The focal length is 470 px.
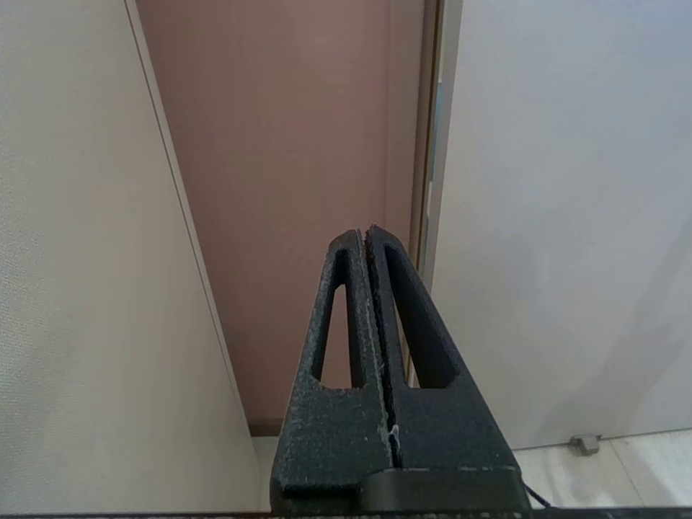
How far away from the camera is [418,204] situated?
703mm

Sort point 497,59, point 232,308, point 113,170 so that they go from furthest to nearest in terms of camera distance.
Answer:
point 232,308, point 497,59, point 113,170

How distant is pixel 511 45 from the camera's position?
0.565m

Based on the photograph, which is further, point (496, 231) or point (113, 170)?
point (496, 231)

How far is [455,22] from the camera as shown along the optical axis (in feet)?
1.815

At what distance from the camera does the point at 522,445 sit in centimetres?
97.9

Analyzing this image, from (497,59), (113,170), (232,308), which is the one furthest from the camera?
(232,308)

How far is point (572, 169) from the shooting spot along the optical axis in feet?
2.149

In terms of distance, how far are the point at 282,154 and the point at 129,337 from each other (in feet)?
1.169

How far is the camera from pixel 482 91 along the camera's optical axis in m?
0.591

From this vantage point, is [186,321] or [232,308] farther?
[232,308]

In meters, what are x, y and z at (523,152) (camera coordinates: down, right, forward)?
(-0.143, 0.235, 0.636)

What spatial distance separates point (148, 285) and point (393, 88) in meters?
0.405

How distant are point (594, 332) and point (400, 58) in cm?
56.3

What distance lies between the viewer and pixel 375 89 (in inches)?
24.95

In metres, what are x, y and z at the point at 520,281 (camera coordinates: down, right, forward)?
(0.034, 0.272, 0.749)

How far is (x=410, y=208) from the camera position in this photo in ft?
2.395

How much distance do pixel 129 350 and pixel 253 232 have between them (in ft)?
1.160

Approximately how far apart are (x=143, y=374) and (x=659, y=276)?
76.9cm

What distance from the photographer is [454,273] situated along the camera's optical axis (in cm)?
73.2

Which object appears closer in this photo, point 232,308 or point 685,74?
point 685,74

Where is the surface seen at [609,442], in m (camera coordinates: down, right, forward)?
(0.371, 0.530, 0.964)

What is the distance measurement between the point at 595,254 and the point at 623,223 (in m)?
0.059
